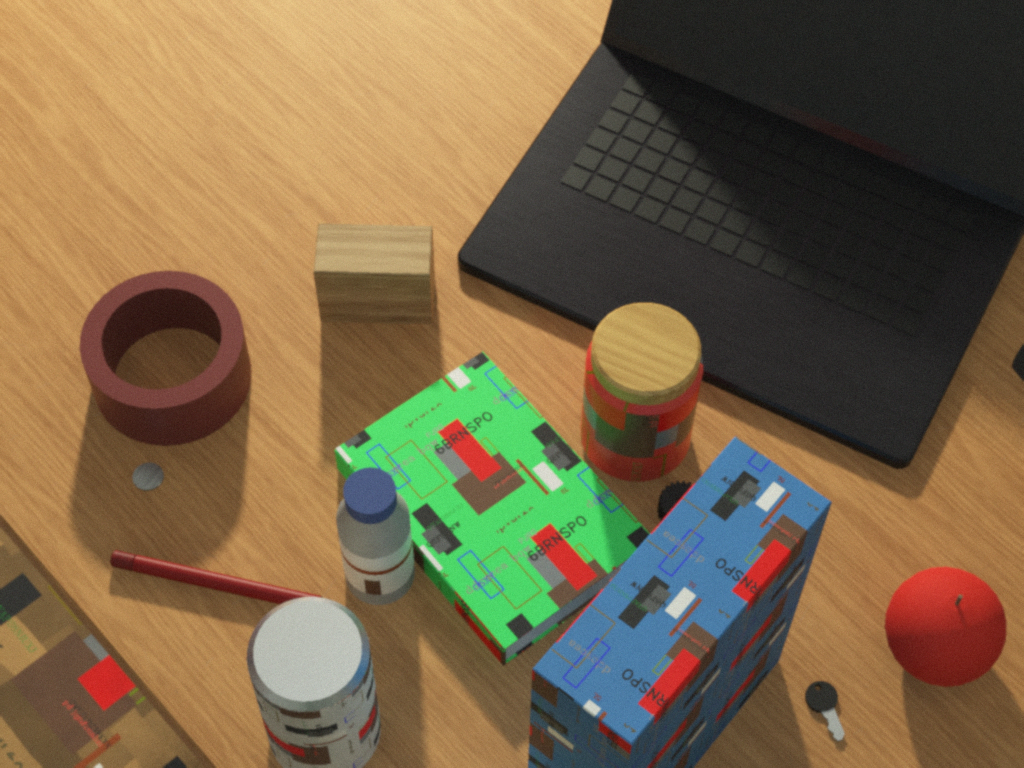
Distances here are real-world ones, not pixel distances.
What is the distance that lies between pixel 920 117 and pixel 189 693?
0.62 metres

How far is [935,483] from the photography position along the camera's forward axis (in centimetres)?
120.4

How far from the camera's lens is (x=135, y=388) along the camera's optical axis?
1.18 meters

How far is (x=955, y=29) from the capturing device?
1.26 m

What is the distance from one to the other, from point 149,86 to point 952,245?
0.58 m

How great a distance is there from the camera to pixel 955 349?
1.24m

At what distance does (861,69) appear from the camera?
130.2 centimetres

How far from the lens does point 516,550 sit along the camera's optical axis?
1149 mm

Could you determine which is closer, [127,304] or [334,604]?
[334,604]

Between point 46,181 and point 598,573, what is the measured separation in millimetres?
490

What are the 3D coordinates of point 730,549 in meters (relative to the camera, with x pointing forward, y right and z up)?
(0.947, 0.109, -0.083)

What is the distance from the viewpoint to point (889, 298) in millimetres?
1261

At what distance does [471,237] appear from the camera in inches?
50.58

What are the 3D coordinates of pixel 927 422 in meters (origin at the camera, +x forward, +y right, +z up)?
(1.214, 0.267, -0.025)

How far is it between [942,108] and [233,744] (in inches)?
24.91

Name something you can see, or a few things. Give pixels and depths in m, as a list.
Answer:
- jar (640, 392): 1.109 m
- bottle (375, 538): 1.087 m

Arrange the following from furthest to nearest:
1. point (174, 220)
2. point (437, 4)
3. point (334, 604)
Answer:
1. point (437, 4)
2. point (174, 220)
3. point (334, 604)

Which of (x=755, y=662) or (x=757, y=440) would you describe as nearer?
(x=755, y=662)
